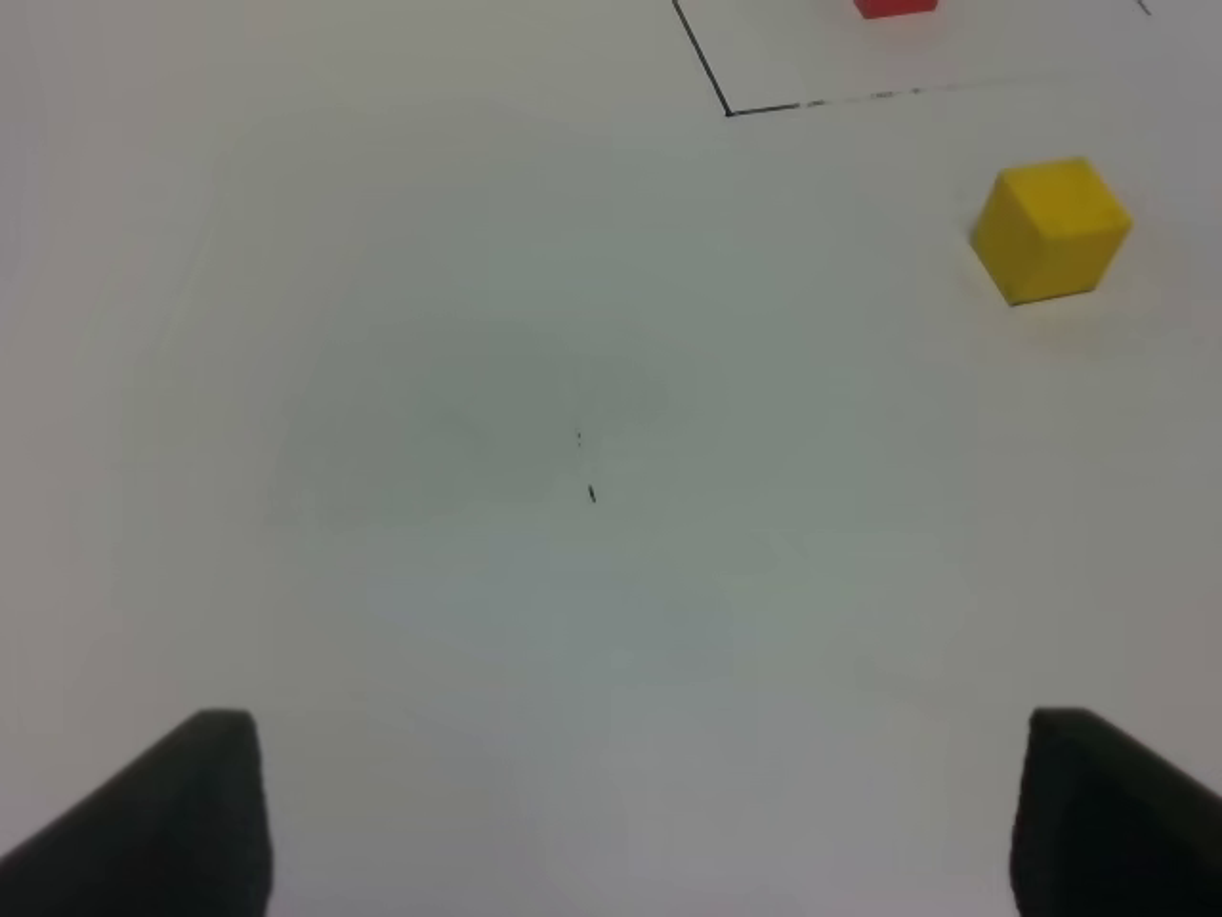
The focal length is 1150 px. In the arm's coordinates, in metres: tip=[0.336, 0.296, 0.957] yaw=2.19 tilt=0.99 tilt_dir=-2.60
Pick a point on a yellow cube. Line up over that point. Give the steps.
Yellow cube: at (1051, 230)
Spot straight below the gripper: below the image
Gap right in the image ≈ 0.184 m
Gap up in the image ≈ 0.274 m
Image right, in the arm's axes = (cos(yaw), sin(yaw)) = (cos(2.19), sin(2.19)) = (-0.580, 0.814)
Image up, in the arm's axes = (-sin(yaw), cos(yaw)) = (-0.814, -0.580)
Move = gap right × image right + gap up × image up = 0.184 × (-0.580, 0.814) + 0.274 × (-0.814, -0.580) = (-0.330, -0.009) m
New position = tip + move = (0.336, 0.296) + (-0.330, -0.009) = (0.006, 0.287) m
Distance to move = √((-0.330)² + (-0.009)²) = 0.330 m
Lined up before moving (within 0.02 m)? 0.330 ≥ 0.02, so no
